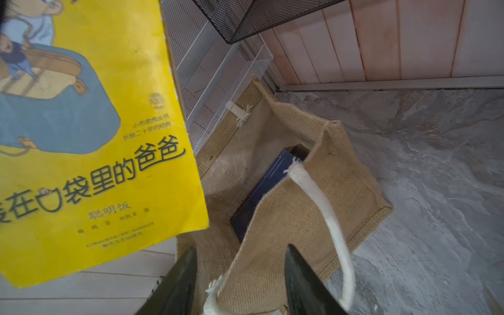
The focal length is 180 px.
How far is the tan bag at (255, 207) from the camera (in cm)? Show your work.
Real size ≈ 28.8 cm
Opposite edges: (199, 154), (329, 276)
Size in pixels = √((329 − 199)² + (276 − 154)²) = 178 px
Distance from the camera = focal length × real size / size in pixels = 180 × 28.8 / 178 = 29.1 cm
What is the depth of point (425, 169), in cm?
28.1
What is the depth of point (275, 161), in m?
0.345
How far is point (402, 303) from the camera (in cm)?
23.8
